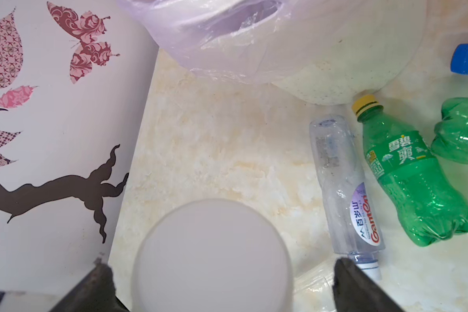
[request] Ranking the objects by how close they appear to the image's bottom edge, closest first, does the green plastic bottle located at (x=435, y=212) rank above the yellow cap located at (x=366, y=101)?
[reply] Yes
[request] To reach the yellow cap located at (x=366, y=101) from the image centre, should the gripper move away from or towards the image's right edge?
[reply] Towards
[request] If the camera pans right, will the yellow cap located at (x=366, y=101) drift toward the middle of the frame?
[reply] Yes
